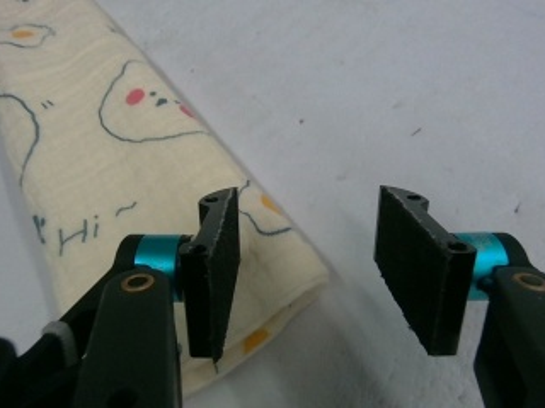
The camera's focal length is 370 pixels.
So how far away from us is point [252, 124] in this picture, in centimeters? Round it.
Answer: around 15 cm
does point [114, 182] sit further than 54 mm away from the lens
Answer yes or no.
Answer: yes
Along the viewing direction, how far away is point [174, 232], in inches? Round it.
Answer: around 4 in
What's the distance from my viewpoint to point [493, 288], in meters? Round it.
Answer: around 0.07 m
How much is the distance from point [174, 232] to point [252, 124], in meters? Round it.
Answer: around 0.07 m
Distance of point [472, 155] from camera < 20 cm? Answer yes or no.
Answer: yes
